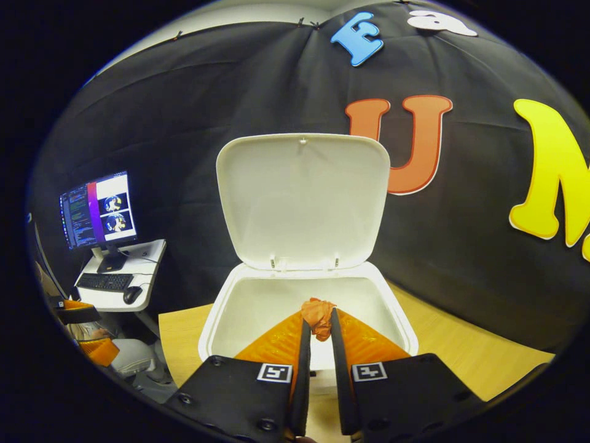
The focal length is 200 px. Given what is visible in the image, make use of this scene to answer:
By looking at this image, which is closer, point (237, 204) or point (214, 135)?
point (237, 204)

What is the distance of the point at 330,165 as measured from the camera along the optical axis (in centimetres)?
21.2

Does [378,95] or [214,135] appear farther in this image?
[214,135]

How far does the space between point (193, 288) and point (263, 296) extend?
2.953 ft

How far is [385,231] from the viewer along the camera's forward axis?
0.49 metres

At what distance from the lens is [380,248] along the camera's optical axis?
1.688ft

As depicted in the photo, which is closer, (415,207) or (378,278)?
(378,278)

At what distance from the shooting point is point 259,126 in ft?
2.30

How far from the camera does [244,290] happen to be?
0.28m

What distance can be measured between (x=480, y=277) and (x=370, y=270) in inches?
11.60

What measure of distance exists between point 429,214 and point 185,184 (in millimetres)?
994

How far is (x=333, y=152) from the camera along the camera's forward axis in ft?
0.67

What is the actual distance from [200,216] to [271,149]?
2.764 feet

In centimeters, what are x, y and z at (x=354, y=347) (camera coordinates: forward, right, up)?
(8.4, 3.1, -8.0)

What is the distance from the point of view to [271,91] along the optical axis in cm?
66.4

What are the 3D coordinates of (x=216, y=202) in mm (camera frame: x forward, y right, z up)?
(861, -367, 103)

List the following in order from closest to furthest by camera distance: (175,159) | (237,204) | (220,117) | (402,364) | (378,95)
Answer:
(402,364)
(237,204)
(378,95)
(220,117)
(175,159)

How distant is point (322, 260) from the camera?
0.28 meters

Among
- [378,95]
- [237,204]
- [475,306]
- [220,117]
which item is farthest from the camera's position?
[220,117]

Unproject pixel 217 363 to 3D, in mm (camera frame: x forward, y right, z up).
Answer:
(64, -40, -74)

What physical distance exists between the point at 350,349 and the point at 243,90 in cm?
92.6

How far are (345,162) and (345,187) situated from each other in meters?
0.04

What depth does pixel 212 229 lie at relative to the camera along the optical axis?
94.3 centimetres
